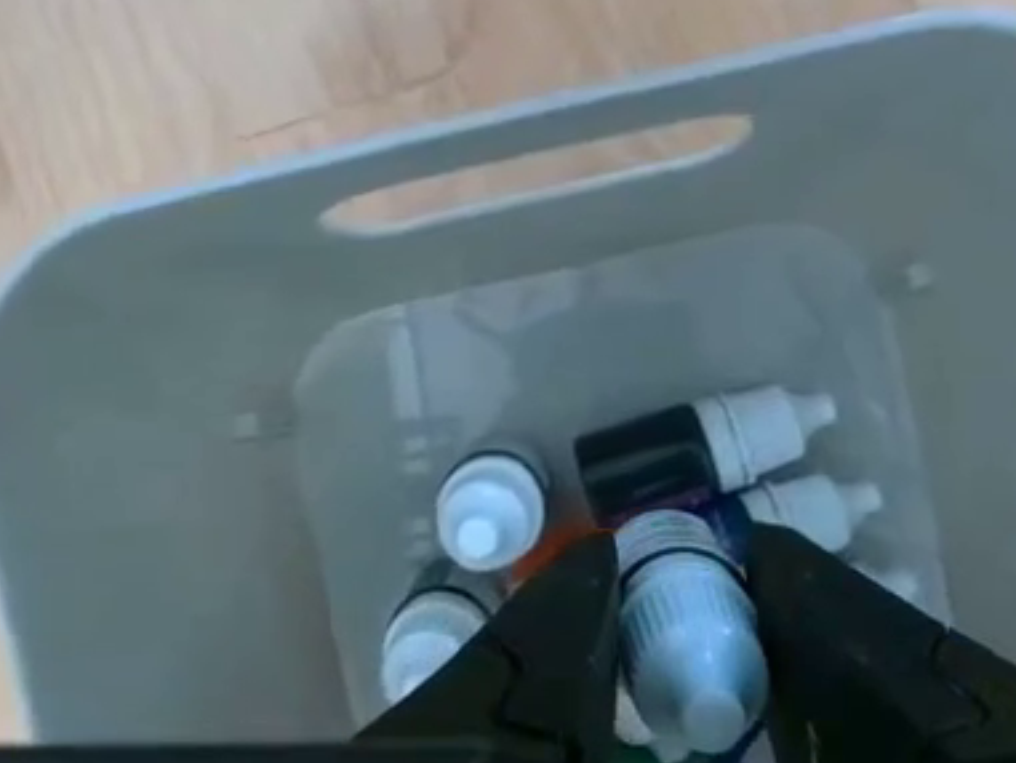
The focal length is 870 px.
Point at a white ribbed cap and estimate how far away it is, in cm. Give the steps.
Location: (761, 420)
Endpoints: (758, 388), (783, 461)
Size in pixels = √((783 − 758)² + (461 − 388)²) = 77 px
Actual size ≈ 1.3 cm
Distance from the camera = focal length × actual size / size in pixels = 870 × 1.3 / 77 = 14.7 cm
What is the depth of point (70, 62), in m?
0.159
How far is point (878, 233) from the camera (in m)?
0.146
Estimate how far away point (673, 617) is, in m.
0.084
